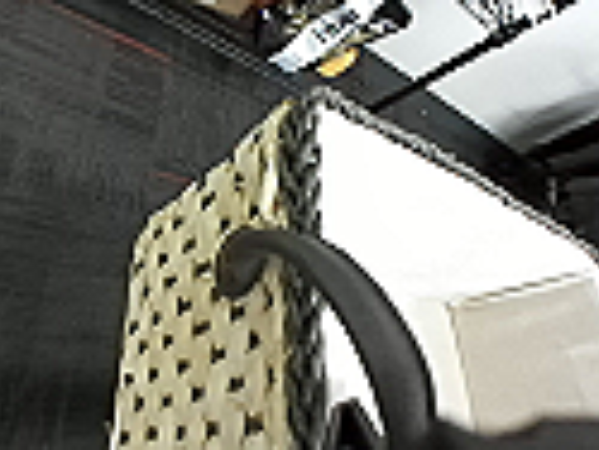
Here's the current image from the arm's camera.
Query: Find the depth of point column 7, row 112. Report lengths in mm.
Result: 764 mm
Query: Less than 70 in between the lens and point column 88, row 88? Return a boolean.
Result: true
